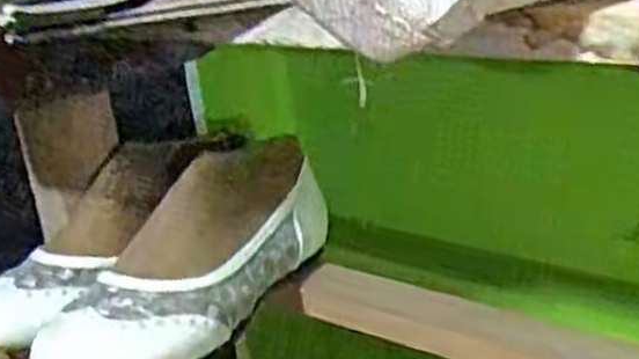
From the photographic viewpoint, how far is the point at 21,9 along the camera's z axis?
372 mm

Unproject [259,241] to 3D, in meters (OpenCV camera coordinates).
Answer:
(-0.037, 0.039, 0.555)

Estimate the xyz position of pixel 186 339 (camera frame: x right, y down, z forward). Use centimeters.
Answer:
(-7.3, 8.8, 48.8)

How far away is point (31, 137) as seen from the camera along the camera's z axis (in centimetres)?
59.2

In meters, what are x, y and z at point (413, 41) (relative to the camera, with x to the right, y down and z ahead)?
(0.026, -0.039, 0.249)

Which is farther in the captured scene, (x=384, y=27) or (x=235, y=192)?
(x=235, y=192)

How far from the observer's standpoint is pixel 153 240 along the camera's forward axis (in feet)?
1.683

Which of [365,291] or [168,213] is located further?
[365,291]

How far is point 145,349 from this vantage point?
469 millimetres

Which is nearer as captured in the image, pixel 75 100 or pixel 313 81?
pixel 75 100

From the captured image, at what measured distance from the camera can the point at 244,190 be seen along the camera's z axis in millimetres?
558

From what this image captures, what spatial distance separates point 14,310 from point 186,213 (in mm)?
115

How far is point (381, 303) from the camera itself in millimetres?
576

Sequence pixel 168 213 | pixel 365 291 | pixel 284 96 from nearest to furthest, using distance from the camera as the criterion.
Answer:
pixel 168 213 < pixel 365 291 < pixel 284 96

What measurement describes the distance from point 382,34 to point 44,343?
0.303 m

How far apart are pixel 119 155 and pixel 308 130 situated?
30.9 cm

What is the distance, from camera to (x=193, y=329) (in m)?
0.491

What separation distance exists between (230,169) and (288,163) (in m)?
0.065

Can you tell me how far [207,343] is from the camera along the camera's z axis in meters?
0.500

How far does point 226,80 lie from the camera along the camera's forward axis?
0.790m

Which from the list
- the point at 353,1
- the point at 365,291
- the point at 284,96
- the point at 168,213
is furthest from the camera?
the point at 284,96

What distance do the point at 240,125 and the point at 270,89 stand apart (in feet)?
0.152

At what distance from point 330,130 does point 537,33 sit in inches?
23.10
